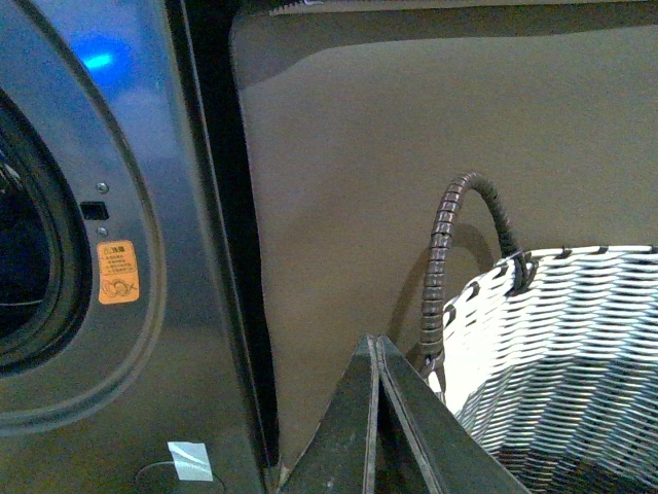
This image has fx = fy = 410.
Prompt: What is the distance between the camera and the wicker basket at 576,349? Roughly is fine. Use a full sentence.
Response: The camera depth at the wicker basket at 576,349 is 37 cm.

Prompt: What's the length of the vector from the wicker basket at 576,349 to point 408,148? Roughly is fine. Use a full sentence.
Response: The vector from the wicker basket at 576,349 to point 408,148 has a length of 25 cm.

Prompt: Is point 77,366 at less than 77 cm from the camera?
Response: Yes

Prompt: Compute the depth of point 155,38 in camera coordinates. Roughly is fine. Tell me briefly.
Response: The camera is separated from point 155,38 by 25 cm.

